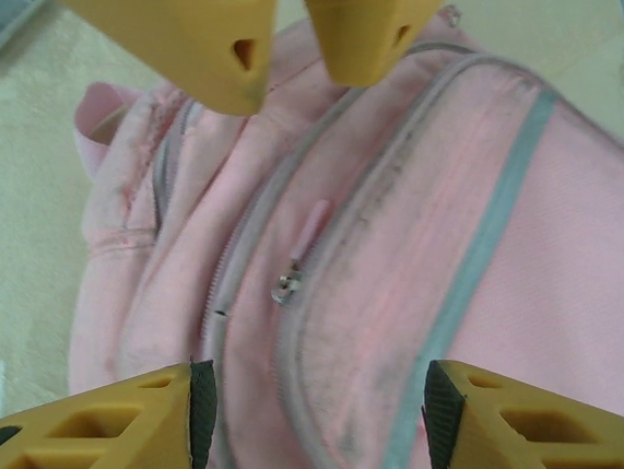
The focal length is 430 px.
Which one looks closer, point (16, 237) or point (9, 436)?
point (9, 436)

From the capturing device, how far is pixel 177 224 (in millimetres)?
152

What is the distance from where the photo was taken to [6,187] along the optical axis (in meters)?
0.199

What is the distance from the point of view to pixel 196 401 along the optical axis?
81 mm

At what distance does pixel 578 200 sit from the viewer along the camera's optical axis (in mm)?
208

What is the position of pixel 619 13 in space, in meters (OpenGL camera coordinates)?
(0.311, 0.224, -0.417)

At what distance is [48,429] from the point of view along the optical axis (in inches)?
2.55

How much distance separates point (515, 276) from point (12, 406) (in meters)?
0.220

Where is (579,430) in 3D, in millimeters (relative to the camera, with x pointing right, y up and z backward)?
(41, -30, -64)

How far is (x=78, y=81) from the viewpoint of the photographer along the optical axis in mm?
224

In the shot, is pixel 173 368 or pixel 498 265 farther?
pixel 498 265

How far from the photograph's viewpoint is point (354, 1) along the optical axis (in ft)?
0.259

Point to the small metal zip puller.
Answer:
[287, 285]

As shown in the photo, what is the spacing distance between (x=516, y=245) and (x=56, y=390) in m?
0.211

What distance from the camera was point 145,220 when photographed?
0.166 m

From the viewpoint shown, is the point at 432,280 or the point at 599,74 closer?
the point at 432,280

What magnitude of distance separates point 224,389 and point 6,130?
0.171m

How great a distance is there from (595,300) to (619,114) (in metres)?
0.259
